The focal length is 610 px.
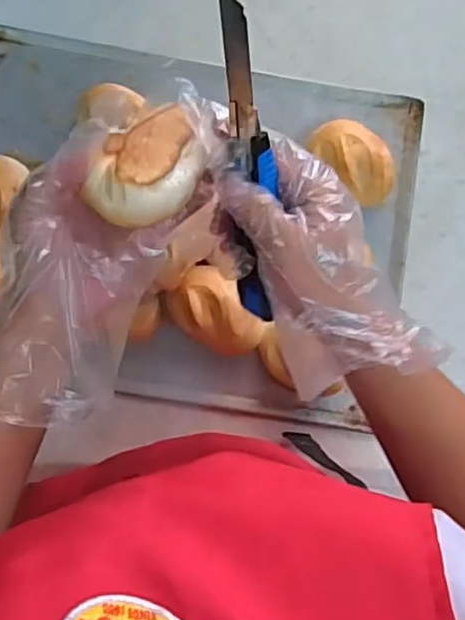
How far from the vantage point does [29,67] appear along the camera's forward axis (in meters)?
0.568

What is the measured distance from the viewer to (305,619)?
222mm

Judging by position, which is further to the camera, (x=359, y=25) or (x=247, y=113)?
(x=359, y=25)

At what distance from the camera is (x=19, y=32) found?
0.566 m

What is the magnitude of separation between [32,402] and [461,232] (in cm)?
43.3

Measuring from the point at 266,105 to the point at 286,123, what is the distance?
0.087 feet

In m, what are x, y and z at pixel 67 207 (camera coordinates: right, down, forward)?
(-0.097, -0.061, 0.353)

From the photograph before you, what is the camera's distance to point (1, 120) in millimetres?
568

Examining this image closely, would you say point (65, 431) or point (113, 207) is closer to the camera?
point (113, 207)

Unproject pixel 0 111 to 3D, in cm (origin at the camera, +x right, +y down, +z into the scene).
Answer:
(-22.3, -19.1, 56.7)

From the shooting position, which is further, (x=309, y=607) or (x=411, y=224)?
(x=411, y=224)

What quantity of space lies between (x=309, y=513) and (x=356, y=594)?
0.135 feet

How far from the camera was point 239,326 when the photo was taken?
20.73 inches

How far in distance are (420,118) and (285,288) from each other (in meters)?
0.346

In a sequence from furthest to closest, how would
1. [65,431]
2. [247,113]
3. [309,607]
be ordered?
[65,431]
[247,113]
[309,607]

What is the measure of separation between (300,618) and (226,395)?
1.123ft

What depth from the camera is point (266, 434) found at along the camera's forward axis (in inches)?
21.70

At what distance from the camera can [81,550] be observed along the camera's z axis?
8.94 inches

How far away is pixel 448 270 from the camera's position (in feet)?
1.921

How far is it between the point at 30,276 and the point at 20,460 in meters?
0.104

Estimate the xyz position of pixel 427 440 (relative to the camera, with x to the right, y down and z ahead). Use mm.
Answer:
(113, 75, 363)

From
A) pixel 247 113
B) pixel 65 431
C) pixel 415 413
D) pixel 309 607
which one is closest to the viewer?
pixel 309 607

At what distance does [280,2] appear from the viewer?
58.8 cm
